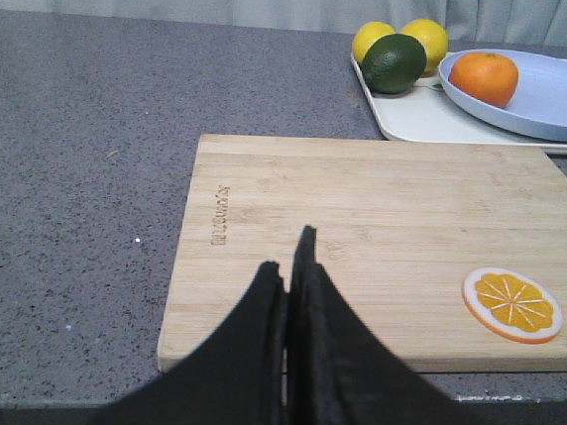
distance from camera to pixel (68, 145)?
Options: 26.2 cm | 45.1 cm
45.1 cm
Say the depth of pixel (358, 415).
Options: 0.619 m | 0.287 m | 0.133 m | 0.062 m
0.062 m
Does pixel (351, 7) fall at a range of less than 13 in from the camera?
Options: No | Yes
No
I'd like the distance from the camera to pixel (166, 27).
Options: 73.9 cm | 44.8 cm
73.9 cm
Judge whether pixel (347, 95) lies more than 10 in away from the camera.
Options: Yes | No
Yes
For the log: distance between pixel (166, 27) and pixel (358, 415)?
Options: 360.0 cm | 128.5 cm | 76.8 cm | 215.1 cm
76.8 cm
